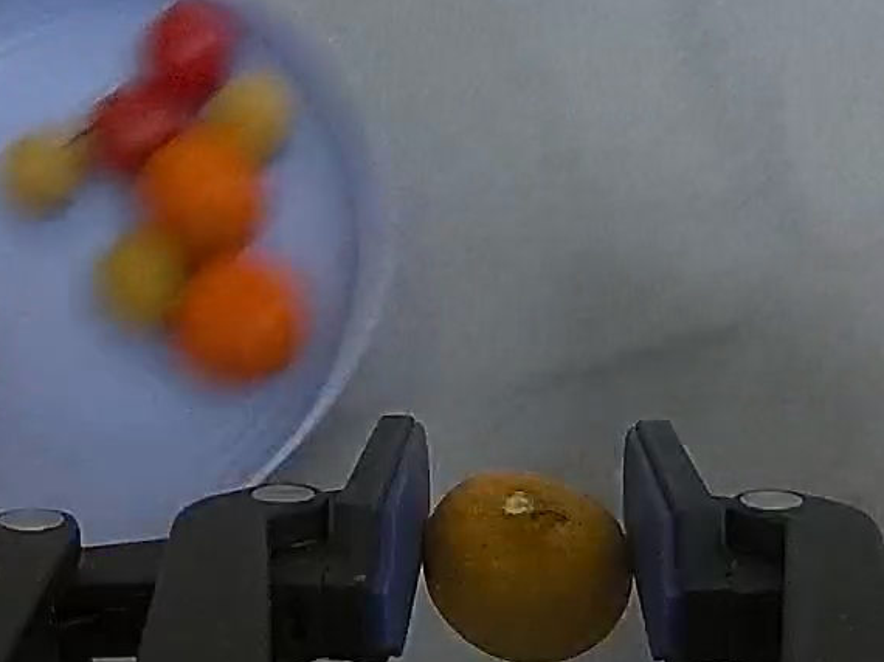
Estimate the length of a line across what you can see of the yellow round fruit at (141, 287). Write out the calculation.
Actual size ≈ 2.8 cm
Endpoints: (141, 228), (141, 327)
Apparent size = 327 - 228 = 99 px
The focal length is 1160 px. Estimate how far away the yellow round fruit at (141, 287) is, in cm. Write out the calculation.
Distance = focal length * actual size / apparent size = 1160 * 2.8 / 99 = 32.8 cm
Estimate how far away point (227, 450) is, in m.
0.30
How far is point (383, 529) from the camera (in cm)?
10.4
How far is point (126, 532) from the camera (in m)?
0.29
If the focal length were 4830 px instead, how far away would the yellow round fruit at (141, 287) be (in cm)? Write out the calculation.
Distance = focal length * actual size / apparent size = 4830 * 2.8 / 99 = 136.6 cm
